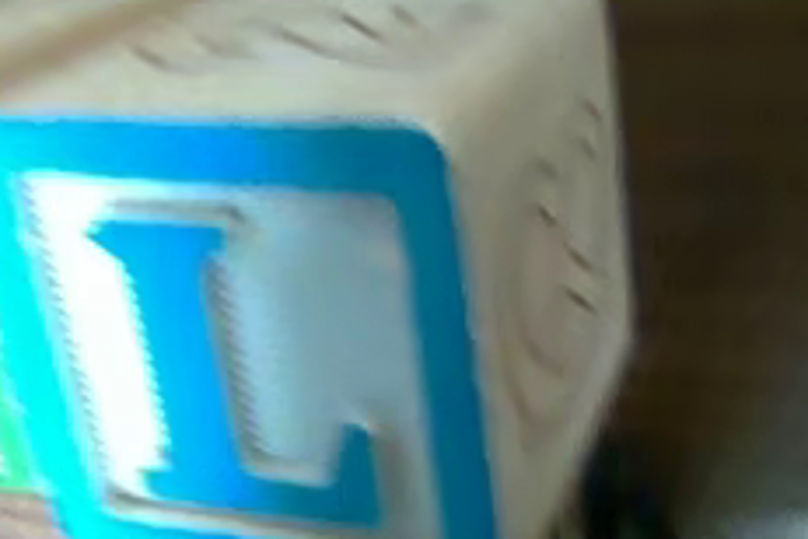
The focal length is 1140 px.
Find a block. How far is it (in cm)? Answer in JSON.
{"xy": [295, 197], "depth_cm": 5.6}
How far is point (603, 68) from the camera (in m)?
0.078
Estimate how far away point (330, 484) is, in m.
0.062
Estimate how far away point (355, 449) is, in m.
0.061
